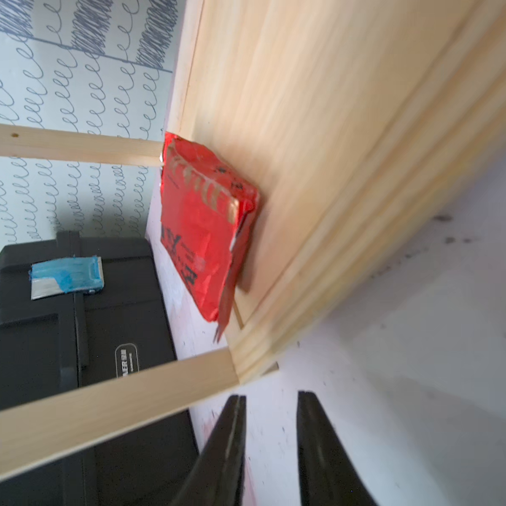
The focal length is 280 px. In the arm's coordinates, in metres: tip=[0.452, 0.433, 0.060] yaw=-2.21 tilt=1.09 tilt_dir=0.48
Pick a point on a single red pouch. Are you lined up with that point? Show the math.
Single red pouch: at (205, 227)
Where the gripper would land if it went straight down: (346, 380)
Error right in the picture: about -0.030 m
Error up in the picture: about 0.057 m
Picture right, in the arm's axes = (cos(yaw), sin(yaw)) = (cos(-2.21), sin(-2.21)) = (-0.597, -0.803)
Picture up, in the arm's axes = (-sin(yaw), cos(yaw)) = (0.803, -0.597)
Move = error right * picture right + error up * picture up = -0.030 * (-0.597, -0.803) + 0.057 * (0.803, -0.597) = (0.064, -0.010) m
New position = tip + move = (0.452, 0.433) + (0.064, -0.010) = (0.516, 0.423) m
Distance to move = sqrt(0.064^2 + (-0.010)^2) = 0.065 m
Lined up (within 0.02 m)? 0.065 >= 0.02, so no
